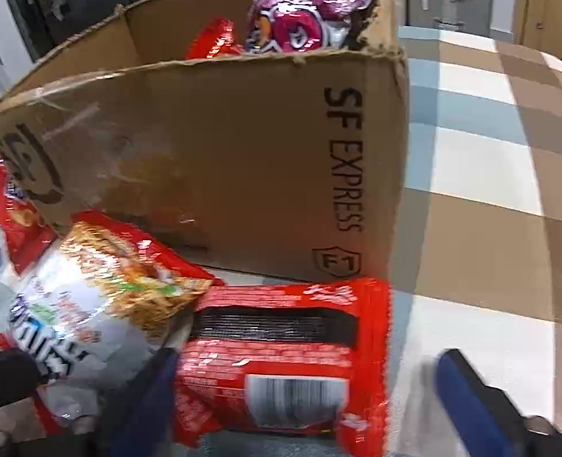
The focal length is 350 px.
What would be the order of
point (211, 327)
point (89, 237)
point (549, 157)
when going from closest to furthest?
point (211, 327)
point (89, 237)
point (549, 157)

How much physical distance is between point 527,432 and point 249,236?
104mm

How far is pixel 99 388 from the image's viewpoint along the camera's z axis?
9.7 cm

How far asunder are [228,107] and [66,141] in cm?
7.2

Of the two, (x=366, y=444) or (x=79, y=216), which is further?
(x=79, y=216)

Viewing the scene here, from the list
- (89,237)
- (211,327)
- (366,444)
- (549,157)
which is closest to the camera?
(366,444)

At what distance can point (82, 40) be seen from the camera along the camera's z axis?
0.607ft

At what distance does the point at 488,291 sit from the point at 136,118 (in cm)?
14.5

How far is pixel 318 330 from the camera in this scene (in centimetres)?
10.1

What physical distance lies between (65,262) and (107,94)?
69 mm

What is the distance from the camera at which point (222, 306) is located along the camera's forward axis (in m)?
0.111

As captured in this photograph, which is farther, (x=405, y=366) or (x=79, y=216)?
(x=79, y=216)

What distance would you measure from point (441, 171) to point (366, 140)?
122 millimetres

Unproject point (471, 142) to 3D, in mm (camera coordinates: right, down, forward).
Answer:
(118, -57, 193)

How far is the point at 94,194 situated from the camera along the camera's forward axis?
130 millimetres

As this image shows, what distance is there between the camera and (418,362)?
114 mm

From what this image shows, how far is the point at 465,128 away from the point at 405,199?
0.086 meters

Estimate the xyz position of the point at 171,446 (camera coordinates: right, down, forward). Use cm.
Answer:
(-4.3, 7.9, 10.7)

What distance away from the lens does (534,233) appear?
140 mm

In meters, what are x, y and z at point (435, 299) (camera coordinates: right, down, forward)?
(0.062, 0.028, 0.130)

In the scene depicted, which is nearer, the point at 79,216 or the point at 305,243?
the point at 305,243

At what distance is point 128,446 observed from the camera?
0.065m

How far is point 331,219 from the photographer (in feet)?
0.338
